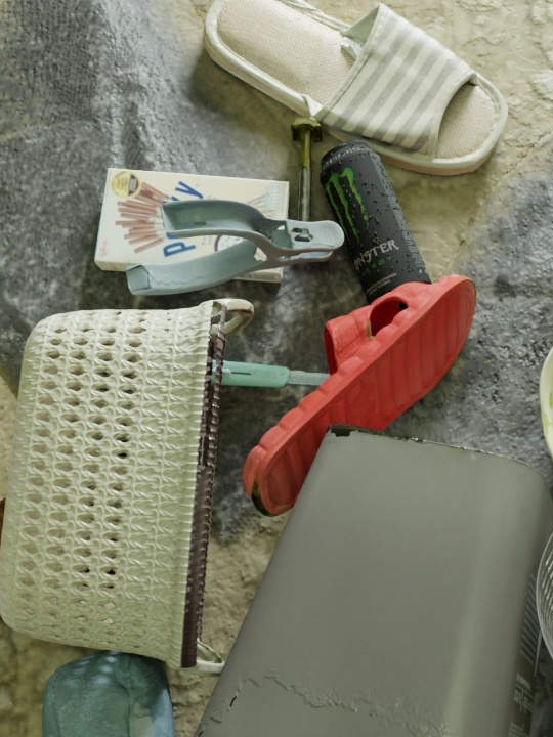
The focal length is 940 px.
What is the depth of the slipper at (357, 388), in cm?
69.3
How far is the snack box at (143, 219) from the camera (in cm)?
76.6
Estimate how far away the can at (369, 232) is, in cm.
75.2
